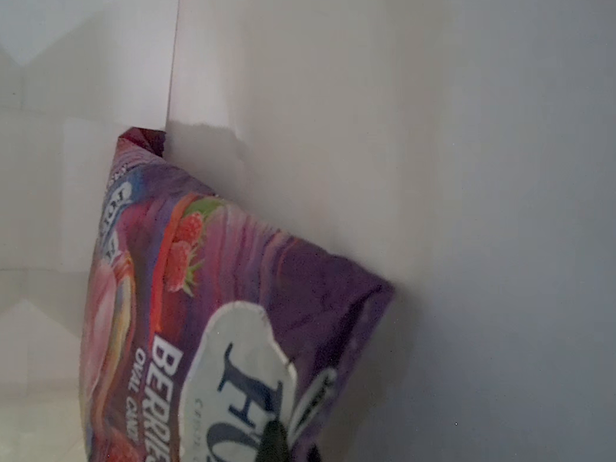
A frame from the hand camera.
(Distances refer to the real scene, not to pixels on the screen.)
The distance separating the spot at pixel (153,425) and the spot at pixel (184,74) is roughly 11.9 cm.
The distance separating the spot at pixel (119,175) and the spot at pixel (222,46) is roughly 6.4 cm.
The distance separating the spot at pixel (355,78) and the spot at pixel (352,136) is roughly 1.4 cm.
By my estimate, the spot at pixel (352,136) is 11.1 cm from the camera.
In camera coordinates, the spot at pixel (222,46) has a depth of 14.2 cm.
